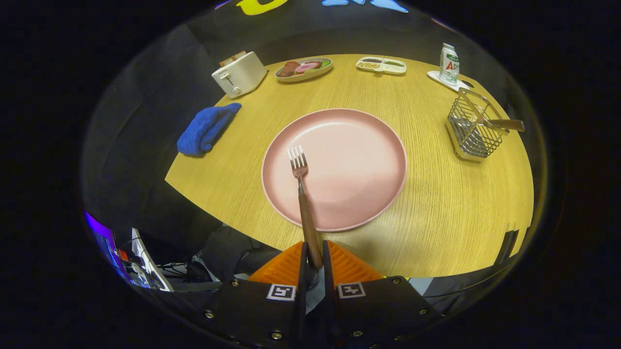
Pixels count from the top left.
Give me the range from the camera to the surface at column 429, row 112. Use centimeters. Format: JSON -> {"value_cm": 23.6}
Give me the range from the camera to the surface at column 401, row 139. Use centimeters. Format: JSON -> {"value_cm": 22.8}
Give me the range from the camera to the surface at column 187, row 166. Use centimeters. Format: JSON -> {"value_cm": 38.6}
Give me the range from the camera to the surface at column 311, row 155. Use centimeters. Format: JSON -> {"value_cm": 25.2}
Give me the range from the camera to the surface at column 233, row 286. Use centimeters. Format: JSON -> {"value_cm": 6.0}
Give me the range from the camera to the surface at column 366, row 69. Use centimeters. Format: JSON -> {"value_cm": 35.2}
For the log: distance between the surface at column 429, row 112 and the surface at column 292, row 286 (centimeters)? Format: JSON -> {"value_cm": 38.1}
